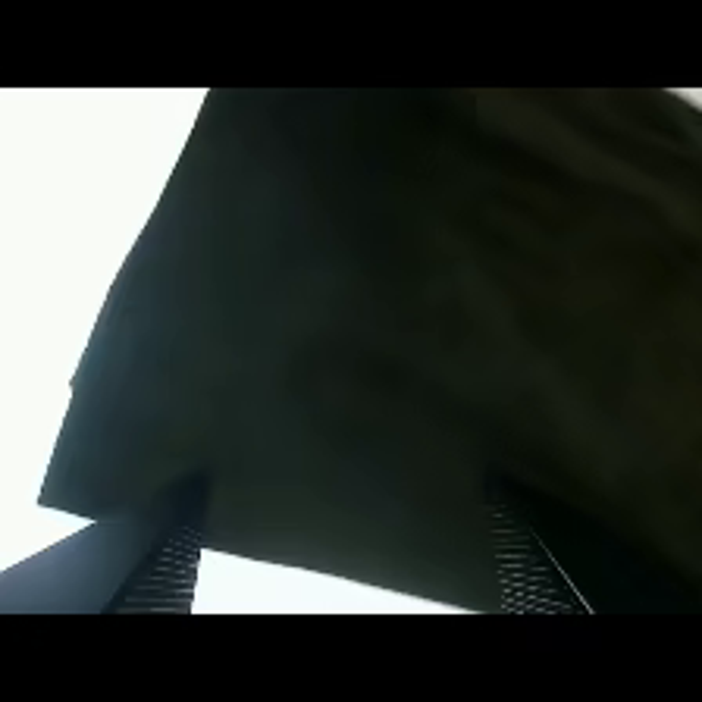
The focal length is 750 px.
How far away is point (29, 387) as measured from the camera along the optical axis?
0.817 ft

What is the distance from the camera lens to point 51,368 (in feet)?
0.820

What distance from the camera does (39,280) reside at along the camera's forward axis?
247 mm

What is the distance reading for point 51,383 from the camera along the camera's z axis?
25.0 centimetres

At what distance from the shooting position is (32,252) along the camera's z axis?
247mm

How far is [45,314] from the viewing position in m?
0.248

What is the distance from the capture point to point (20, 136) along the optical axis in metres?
0.248
